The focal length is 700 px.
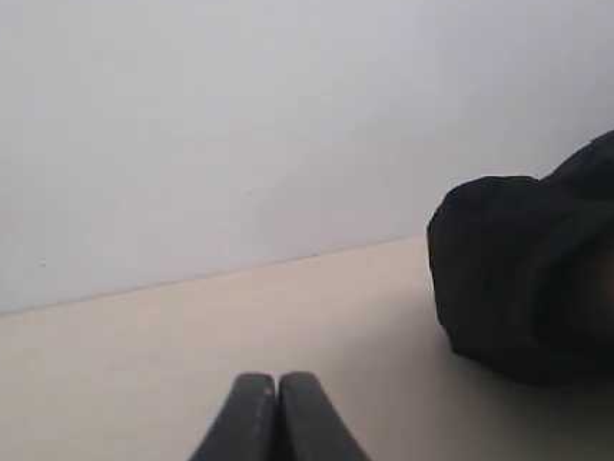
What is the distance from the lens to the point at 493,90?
681 millimetres

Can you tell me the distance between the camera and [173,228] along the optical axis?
65.5 centimetres

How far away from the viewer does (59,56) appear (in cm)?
57.0

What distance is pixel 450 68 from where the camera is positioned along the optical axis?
2.171 ft

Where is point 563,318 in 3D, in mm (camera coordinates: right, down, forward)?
(132, 46, 375)

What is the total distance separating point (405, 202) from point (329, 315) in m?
0.176

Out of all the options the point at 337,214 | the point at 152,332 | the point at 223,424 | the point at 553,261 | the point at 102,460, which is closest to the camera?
the point at 223,424

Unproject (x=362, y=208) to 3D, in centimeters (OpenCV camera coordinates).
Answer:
(5.5, -2.2, 69.8)

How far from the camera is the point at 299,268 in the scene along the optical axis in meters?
0.673

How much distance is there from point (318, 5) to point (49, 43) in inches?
8.89

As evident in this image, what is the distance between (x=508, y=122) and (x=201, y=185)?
30.5 centimetres

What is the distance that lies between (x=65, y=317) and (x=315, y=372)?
0.254 m

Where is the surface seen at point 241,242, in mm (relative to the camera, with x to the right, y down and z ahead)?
(-64, 12, 678)

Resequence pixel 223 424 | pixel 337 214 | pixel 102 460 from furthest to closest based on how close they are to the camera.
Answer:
pixel 337 214 → pixel 102 460 → pixel 223 424

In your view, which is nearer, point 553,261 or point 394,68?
point 553,261

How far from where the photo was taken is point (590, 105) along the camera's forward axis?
71.4cm

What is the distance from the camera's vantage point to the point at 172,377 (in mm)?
523

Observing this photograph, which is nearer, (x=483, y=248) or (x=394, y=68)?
(x=483, y=248)

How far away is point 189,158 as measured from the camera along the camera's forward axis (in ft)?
2.074

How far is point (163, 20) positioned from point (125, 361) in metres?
0.279

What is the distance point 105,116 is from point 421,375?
0.337 meters

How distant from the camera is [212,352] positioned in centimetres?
54.9

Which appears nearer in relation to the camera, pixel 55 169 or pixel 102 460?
pixel 102 460
